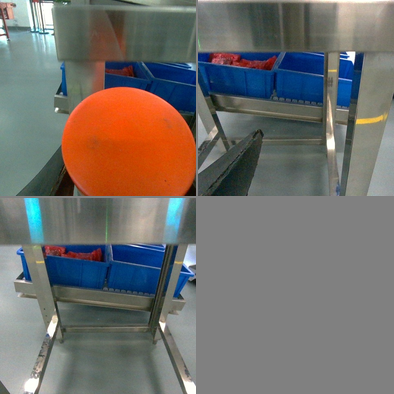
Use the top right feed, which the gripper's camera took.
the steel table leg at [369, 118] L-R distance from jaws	Right by 2 inches
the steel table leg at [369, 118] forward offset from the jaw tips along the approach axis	3 inches
